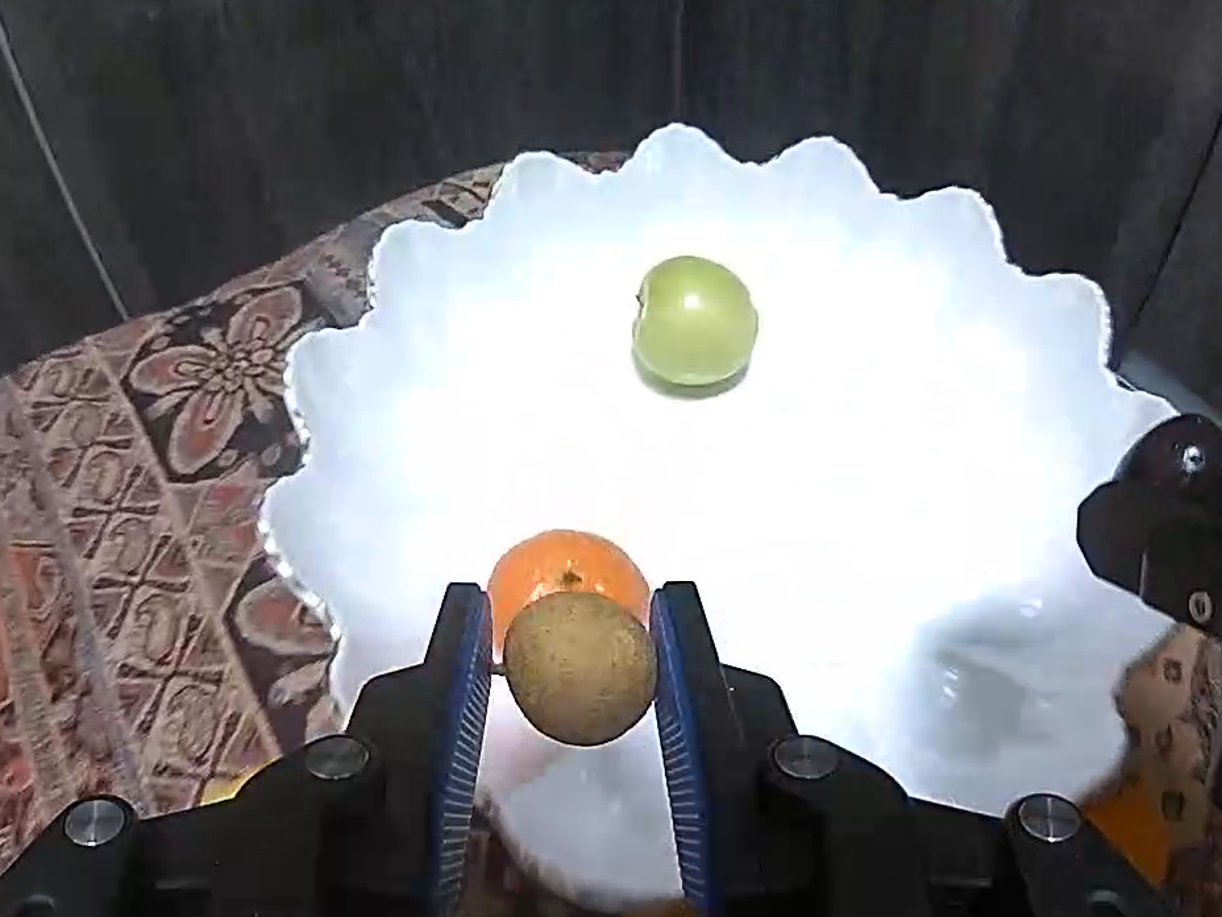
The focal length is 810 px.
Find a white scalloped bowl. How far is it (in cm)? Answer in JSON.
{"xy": [909, 561], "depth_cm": 25.6}
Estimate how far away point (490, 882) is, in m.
0.20
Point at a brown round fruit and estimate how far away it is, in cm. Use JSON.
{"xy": [582, 669], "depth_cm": 10.9}
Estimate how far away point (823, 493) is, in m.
0.28
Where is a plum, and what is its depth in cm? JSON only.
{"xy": [1179, 459], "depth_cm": 11.7}
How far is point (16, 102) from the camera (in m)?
0.33
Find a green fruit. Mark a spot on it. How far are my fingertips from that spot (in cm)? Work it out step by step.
Where the fingertips would meet: at (567, 611), depth ≈ 13.1 cm
Green fruit: at (694, 324), depth ≈ 28.5 cm
Ahead = object depth − fingertip depth = 28.5 − 13.1 = 15.4 cm
Right of the fingertips ≈ 4.5 cm
Down from the fingertips ≈ -6.2 cm
Distance = √(ahead² + right² + down²) = √(15.4² + 4.5² + (-6.2)²) = 17.2 cm
